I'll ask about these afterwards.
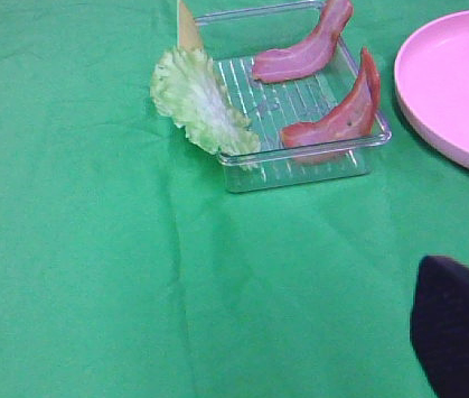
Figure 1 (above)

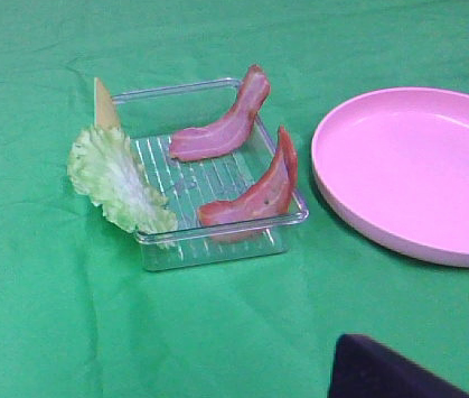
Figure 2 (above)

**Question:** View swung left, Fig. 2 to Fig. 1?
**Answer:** yes

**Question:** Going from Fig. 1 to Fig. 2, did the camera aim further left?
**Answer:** no

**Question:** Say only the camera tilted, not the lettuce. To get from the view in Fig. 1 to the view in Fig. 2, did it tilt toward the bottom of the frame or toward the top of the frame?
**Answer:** toward the top of the frame

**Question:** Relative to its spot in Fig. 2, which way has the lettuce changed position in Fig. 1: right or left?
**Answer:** right

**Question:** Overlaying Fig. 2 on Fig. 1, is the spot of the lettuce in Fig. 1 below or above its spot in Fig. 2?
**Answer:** above

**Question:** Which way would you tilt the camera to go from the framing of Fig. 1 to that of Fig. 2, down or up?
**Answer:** up

